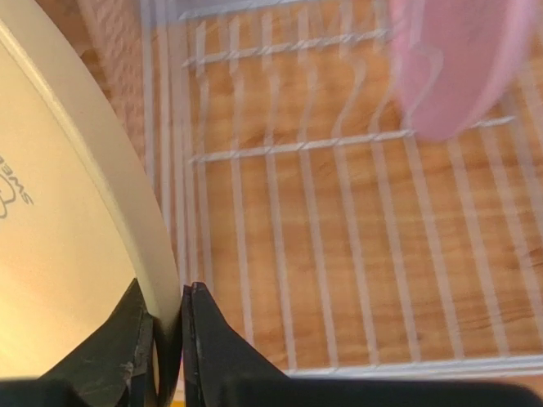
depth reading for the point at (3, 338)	20.9 cm
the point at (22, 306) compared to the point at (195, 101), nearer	the point at (22, 306)
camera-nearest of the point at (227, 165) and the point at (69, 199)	the point at (69, 199)
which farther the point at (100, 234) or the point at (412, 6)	the point at (412, 6)
